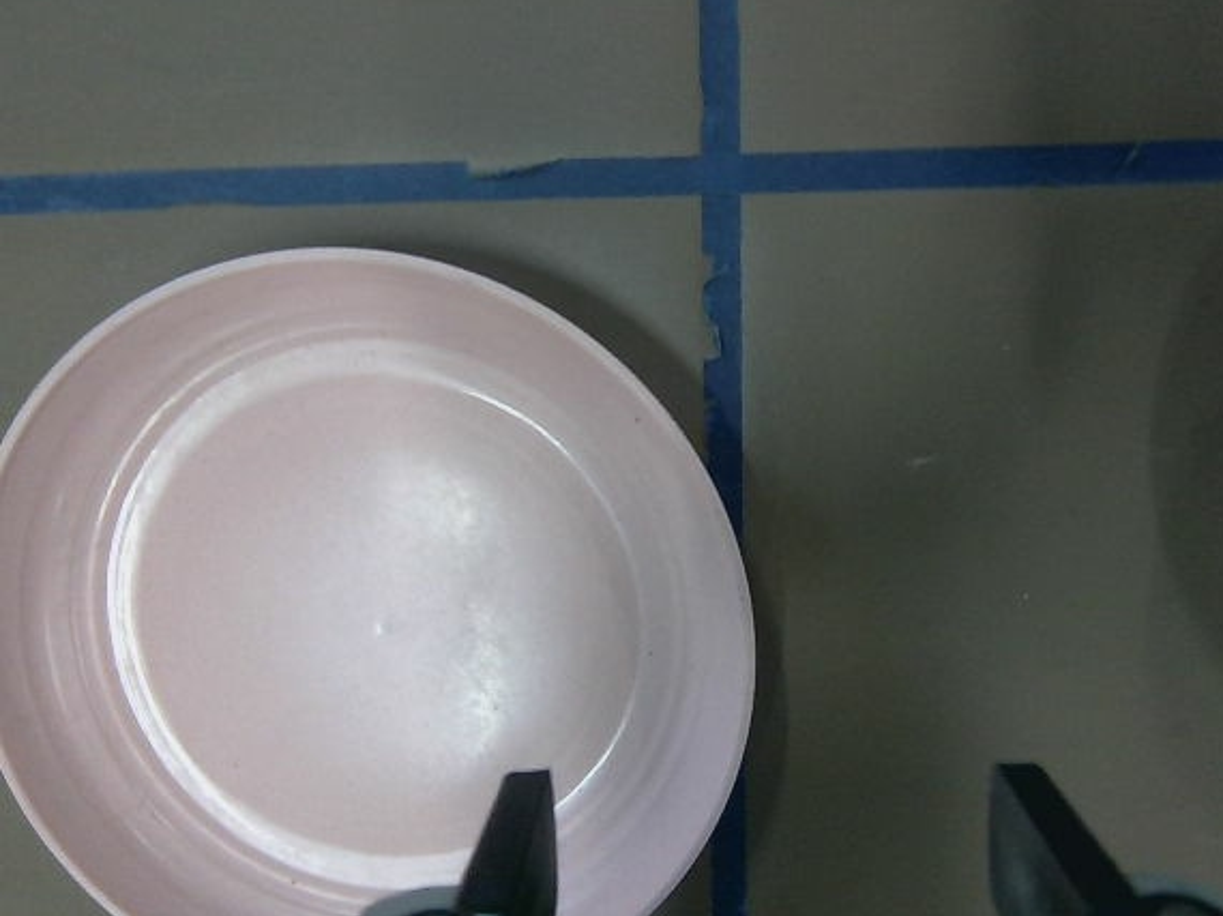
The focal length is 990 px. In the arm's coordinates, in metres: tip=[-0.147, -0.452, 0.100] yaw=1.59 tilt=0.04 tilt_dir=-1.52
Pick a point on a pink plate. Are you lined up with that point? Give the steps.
Pink plate: at (359, 548)
Where the gripper would land: (759, 639)
Error right in the picture ≈ -0.108 m
Error up in the picture ≈ 0.022 m
Picture right, in the arm's axes = (cos(yaw), sin(yaw)) = (cos(1.59), sin(1.59)) = (-0.019, 1.000)
Picture up, in the arm's axes = (-sin(yaw), cos(yaw)) = (-1.000, -0.019)
Move = error right × picture right + error up × picture up = -0.108 × (-0.019, 1.000) + 0.022 × (-1.000, -0.019) = (-0.020, -0.108) m
Target = tip + move = (-0.147, -0.452) + (-0.020, -0.108) = (-0.167, -0.560) m
Length of the move = √((-0.020)² + (-0.108)²) = 0.110 m
Lined up (within 0.02 m)? 0.110 ≥ 0.02, so no
